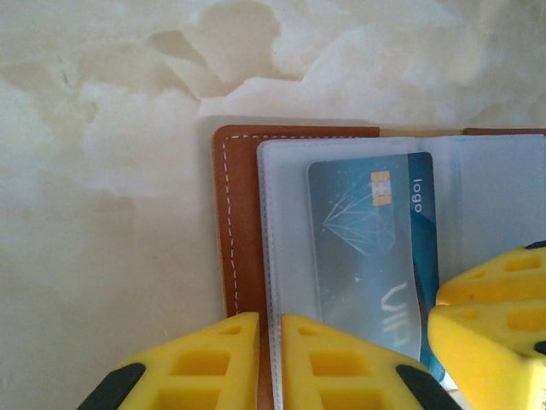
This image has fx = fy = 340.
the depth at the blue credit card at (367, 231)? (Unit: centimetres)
That's 10.5 centimetres.
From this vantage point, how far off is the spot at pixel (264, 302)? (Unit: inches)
The camera is 3.8 inches from the spot at pixel (264, 302).
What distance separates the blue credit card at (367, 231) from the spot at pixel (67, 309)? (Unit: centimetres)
approx 8.6 centimetres
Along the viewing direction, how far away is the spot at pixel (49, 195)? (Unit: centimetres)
Somewhere near 8.2 centimetres.
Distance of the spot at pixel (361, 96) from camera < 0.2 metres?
yes
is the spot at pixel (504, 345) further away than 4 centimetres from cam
yes
